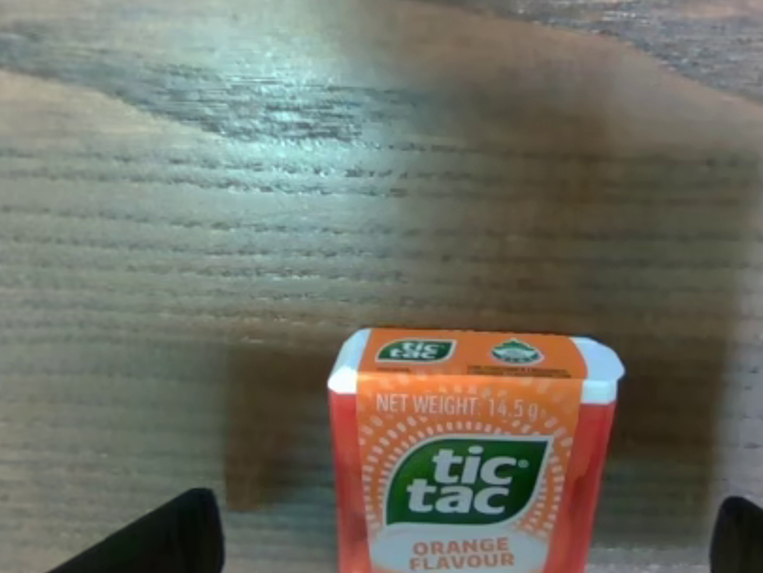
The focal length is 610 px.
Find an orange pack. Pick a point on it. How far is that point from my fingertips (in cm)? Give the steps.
Where the fingertips would meet: at (455, 533), depth ≈ 9.6 cm
Orange pack: at (473, 409), depth ≈ 8.0 cm
Ahead = object depth − fingertip depth = 8.0 − 9.6 = -1.6 cm
Right of the fingertips ≈ 0.2 cm
Down from the fingertips ≈ -2.2 cm
Distance = √(ahead² + right² + down²) = √((-1.6)² + 0.2² + (-2.2)²) = 2.7 cm
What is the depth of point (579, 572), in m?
0.09
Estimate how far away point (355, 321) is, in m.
0.09
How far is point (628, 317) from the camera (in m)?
0.09
